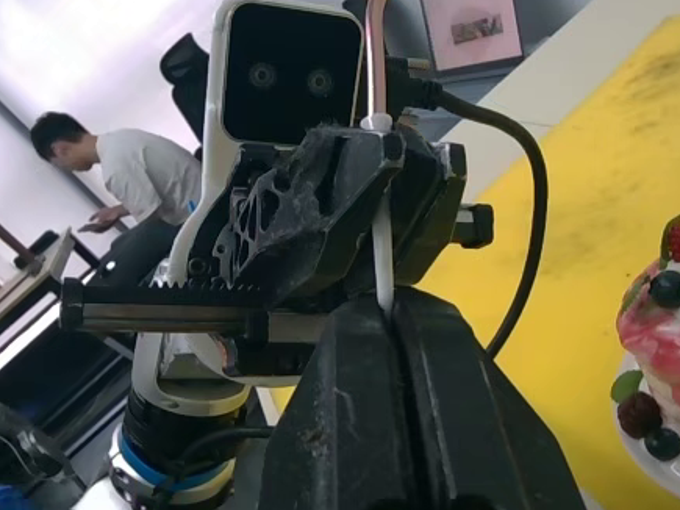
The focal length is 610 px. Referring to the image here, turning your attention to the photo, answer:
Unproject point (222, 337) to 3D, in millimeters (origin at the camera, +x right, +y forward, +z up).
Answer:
(-28, 146, -20)

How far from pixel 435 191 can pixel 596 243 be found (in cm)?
34.9

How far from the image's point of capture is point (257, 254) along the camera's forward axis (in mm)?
134

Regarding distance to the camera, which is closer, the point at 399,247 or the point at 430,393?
the point at 430,393

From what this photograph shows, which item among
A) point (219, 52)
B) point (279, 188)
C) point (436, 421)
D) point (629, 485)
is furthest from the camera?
point (629, 485)

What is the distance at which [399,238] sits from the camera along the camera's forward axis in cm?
10.3

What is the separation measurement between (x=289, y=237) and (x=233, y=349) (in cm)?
4.4

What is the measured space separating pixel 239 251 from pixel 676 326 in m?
0.17

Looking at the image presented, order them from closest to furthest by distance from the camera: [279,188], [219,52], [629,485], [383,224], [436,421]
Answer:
[436,421]
[383,224]
[279,188]
[219,52]
[629,485]

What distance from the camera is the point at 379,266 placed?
0.09 m

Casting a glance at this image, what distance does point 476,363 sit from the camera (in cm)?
7.3

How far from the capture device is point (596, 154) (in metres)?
0.49

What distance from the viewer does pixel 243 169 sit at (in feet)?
0.56

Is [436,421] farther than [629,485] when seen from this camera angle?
No

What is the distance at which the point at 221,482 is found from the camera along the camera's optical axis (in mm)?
321

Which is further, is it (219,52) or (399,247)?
(219,52)

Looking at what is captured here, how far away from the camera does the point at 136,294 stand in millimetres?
125

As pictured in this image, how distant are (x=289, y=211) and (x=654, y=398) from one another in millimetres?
220

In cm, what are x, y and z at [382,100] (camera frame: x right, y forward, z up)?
(0.7, 9.9, 2.5)

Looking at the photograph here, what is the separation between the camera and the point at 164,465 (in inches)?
11.95

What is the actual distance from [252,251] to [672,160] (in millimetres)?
382

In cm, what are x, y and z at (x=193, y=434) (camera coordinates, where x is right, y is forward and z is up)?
(-7.2, 30.1, -8.8)

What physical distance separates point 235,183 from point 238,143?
0.02 metres
